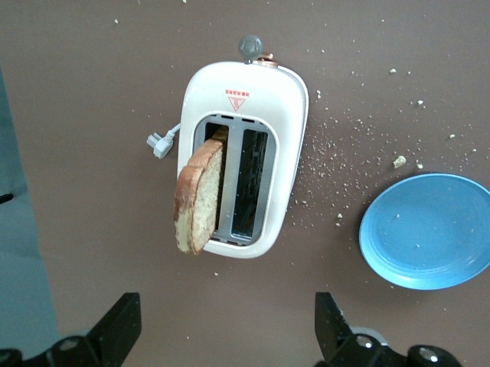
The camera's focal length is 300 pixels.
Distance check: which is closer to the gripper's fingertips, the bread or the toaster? the bread
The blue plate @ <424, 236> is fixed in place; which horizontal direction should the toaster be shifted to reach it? right
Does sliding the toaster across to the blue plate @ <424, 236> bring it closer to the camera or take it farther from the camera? farther
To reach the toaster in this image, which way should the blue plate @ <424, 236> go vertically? up
